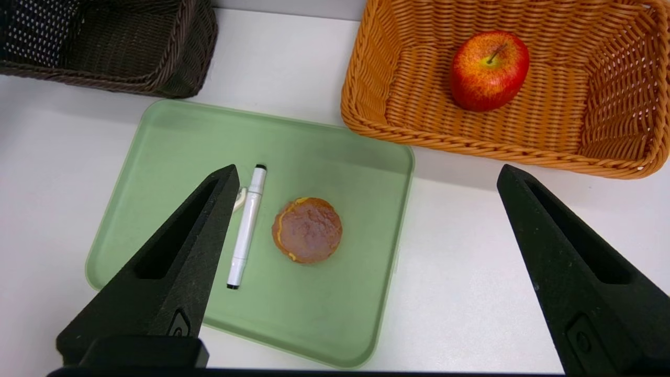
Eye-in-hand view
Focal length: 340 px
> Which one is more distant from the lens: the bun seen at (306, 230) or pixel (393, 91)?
Pixel (393, 91) sits farther back.
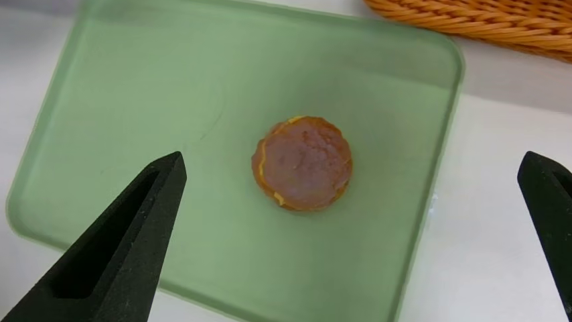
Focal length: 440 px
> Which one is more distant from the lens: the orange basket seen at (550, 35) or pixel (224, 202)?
Pixel (224, 202) sits farther back.
